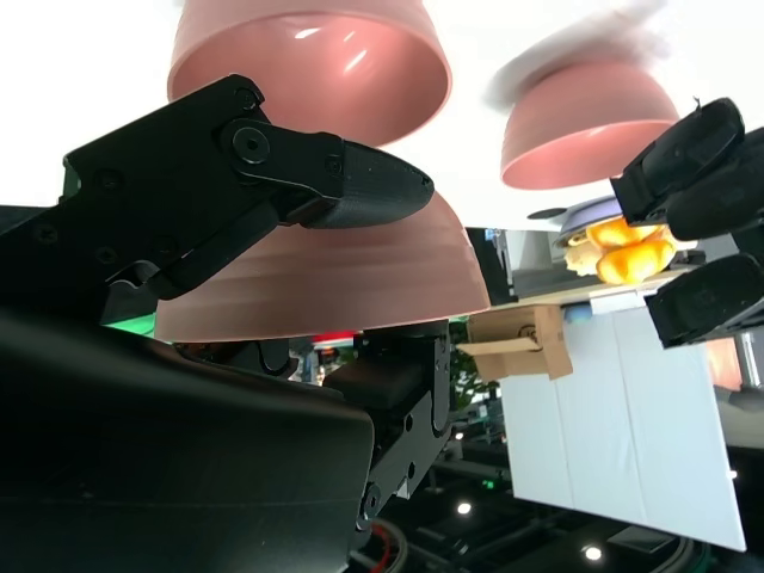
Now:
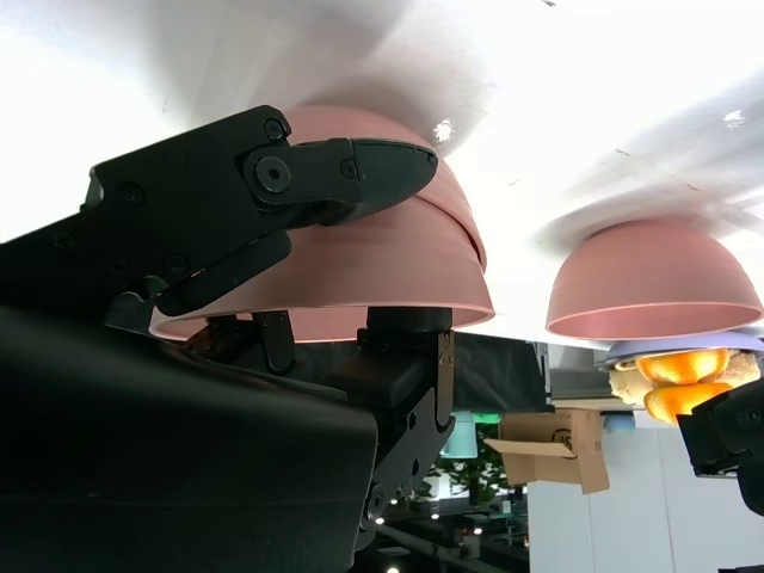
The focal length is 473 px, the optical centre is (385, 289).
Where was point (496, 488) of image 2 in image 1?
[471, 394]
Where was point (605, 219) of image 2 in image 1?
[544, 64]
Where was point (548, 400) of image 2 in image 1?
[511, 291]
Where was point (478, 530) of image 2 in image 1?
[459, 435]
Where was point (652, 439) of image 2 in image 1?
[608, 323]
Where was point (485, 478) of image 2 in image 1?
[461, 385]
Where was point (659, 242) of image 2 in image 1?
[593, 77]
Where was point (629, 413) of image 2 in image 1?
[586, 303]
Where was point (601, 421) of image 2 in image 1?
[561, 314]
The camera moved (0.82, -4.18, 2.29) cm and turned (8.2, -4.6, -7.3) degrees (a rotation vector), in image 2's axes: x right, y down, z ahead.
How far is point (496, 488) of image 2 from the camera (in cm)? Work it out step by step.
Match in image 1: (471, 394)
Lens distortion: small
Without the rotation = (471, 394) rotated by (-8.2, 4.6, 7.3) degrees = (496, 484)
Disparity in y = 484 - 488 = -4 px, too small to triangulate
Depth: about 370.0 cm
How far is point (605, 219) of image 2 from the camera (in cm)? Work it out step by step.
Match in image 1: (544, 64)
Lens distortion: small
Without the rotation = (544, 64) rotated by (-8.2, 4.6, 7.3) degrees = (601, 160)
Disparity in y = 160 - 219 = -59 px
Pixels from centre = 160 - 289 = -129 px
Depth = (focal length * move down - pixels from centre * move ahead) / disparity = (473 * (-4.18) - (-129) * 2.29) / (-59) = (-1977.14 - (-295.41)) / (-59) = -1681.73 / (-59) = 28.5 cm
